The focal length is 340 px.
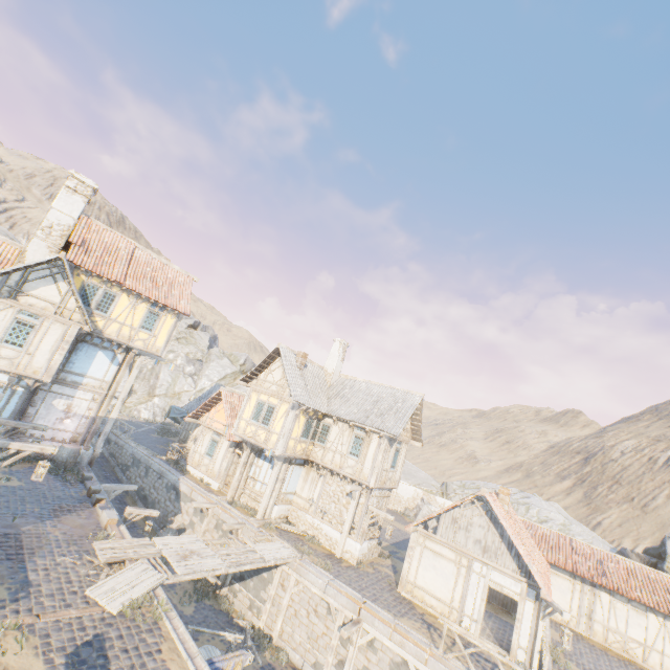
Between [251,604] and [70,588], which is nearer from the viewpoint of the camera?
[70,588]

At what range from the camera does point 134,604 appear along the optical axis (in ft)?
31.0

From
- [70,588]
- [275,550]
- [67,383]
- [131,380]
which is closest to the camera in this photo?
[70,588]

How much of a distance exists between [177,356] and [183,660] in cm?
5087

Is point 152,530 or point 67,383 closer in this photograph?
point 67,383

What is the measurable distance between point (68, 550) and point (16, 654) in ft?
14.8

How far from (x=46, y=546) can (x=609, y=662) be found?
1012 inches

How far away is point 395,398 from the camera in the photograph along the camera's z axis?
21.3m

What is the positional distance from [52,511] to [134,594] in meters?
6.03

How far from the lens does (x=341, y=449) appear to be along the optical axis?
66.4ft

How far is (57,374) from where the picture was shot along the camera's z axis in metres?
17.7

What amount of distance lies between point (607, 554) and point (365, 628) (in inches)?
735

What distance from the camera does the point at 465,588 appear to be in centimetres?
1521

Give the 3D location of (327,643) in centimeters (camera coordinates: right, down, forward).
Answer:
(-33, 1287, 1398)

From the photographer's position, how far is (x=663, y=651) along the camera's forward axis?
57.4ft

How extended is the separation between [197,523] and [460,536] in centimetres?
1457

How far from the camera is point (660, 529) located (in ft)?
141

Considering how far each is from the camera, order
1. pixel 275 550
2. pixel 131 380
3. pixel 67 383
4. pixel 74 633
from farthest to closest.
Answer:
pixel 131 380 → pixel 67 383 → pixel 275 550 → pixel 74 633

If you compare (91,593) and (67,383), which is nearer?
(91,593)

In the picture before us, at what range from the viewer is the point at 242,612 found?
16.2 m

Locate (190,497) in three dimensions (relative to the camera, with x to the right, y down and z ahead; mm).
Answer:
(-8940, 10038, 20656)

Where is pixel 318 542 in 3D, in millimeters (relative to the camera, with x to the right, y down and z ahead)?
(-915, 11718, 18891)

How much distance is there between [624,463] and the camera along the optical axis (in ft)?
194
